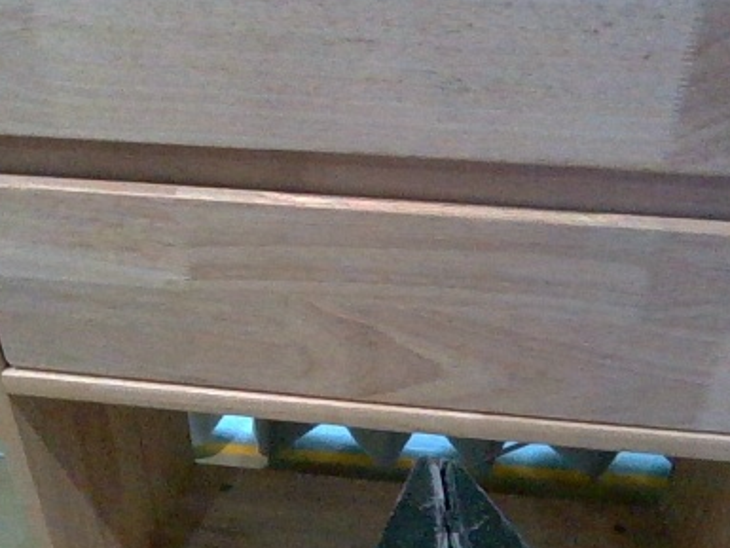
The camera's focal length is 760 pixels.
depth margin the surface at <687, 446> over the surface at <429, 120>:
7.0 cm
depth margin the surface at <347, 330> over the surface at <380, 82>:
7.0 cm
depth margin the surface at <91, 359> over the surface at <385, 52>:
11.4 cm
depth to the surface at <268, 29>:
35.9 cm
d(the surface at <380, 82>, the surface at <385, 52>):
1.4 cm
